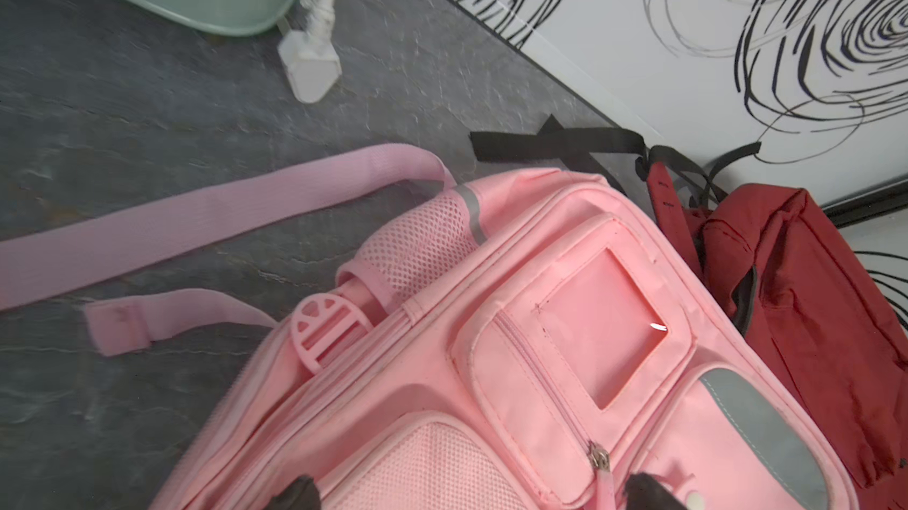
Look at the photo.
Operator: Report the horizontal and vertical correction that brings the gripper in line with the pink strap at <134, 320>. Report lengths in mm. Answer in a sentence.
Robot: That's 151 mm to the left and 2 mm up.
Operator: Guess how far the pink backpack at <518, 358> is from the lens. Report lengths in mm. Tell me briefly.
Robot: Depth: 197 mm.
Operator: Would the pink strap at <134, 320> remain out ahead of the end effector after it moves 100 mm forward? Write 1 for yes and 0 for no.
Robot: 0
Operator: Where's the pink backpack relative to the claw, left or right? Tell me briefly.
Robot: Right!
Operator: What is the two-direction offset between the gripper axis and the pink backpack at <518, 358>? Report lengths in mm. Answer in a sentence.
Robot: The alignment correction needed for the pink backpack at <518, 358> in gripper coordinates is 26 mm to the right and 34 mm down.
